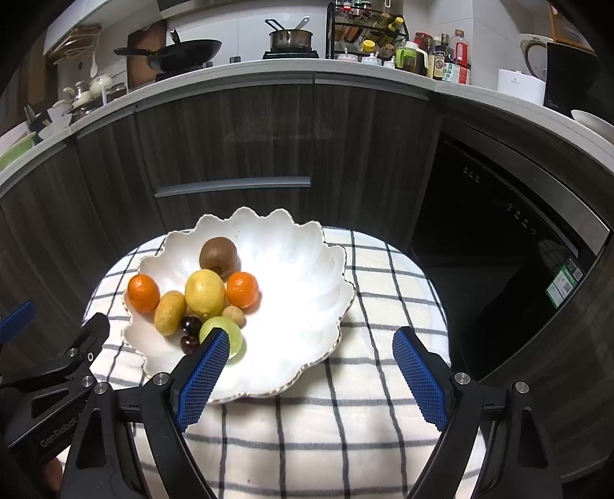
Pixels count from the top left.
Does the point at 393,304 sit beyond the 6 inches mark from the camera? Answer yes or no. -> yes
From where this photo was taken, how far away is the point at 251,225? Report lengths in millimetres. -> 362 millimetres
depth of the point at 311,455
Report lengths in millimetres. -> 176 millimetres
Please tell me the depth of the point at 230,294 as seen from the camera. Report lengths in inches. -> 10.8 inches
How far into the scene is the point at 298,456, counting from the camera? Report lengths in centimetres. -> 17.5 centimetres
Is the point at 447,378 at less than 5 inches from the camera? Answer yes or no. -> yes
